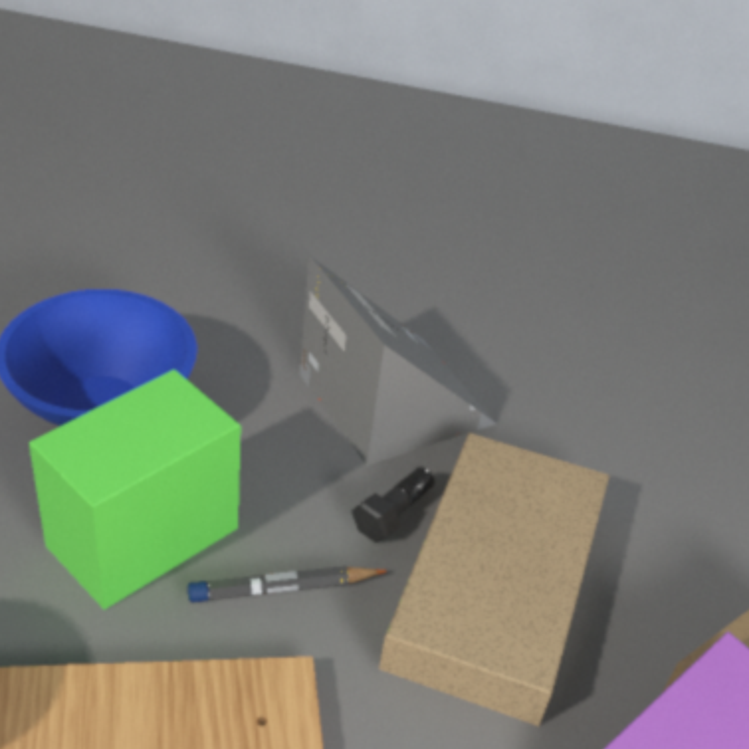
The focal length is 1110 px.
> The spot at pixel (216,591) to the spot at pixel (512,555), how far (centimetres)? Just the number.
12.5
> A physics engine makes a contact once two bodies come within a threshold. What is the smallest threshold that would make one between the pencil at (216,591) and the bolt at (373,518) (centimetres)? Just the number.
1.6
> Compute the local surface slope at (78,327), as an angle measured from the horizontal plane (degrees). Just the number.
55
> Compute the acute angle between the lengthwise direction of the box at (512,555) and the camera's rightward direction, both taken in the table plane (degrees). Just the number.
72
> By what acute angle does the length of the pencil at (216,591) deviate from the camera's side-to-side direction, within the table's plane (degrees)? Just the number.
14
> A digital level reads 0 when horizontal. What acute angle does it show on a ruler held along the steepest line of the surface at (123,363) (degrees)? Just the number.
45
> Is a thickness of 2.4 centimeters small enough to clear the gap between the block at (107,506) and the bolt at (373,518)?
Yes
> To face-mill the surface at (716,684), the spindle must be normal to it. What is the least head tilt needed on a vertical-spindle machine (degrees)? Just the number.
25
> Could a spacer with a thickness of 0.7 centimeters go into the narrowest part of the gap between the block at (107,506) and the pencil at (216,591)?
Yes
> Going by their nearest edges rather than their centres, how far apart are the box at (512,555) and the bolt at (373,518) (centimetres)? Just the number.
0.7
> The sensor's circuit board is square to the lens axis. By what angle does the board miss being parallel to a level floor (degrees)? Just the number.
50
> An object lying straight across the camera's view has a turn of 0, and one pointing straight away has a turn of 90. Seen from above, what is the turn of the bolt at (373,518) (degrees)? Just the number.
51
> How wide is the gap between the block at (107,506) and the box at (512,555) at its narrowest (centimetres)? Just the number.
8.3
